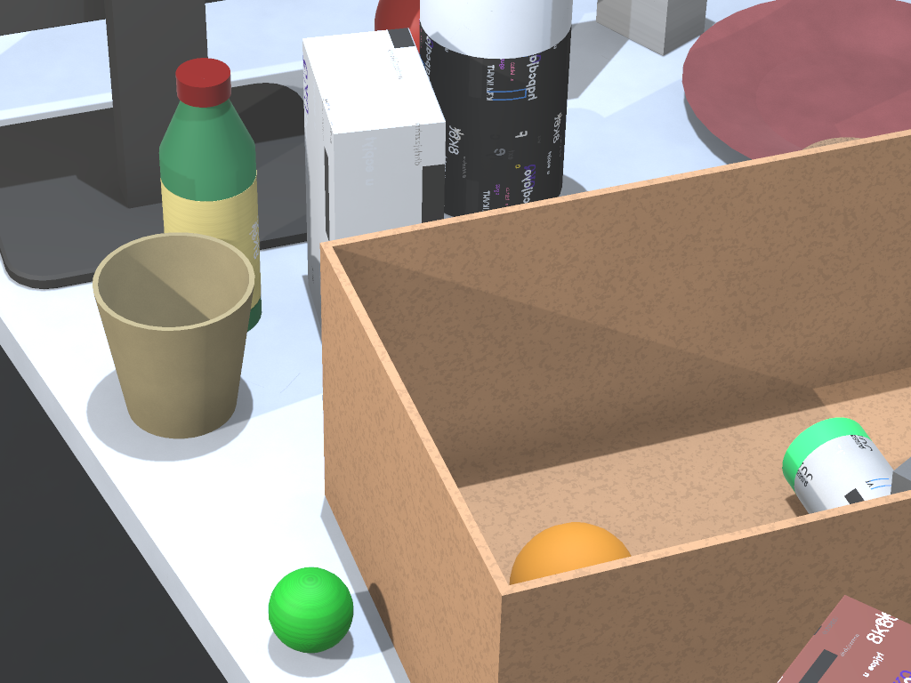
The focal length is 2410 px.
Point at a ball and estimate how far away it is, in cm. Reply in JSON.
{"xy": [310, 610], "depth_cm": 118.6}
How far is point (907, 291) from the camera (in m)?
1.356
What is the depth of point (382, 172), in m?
1.290
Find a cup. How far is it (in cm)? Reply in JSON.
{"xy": [181, 360], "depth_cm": 129.1}
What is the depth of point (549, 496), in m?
1.303
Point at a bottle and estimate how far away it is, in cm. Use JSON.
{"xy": [211, 166], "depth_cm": 133.2}
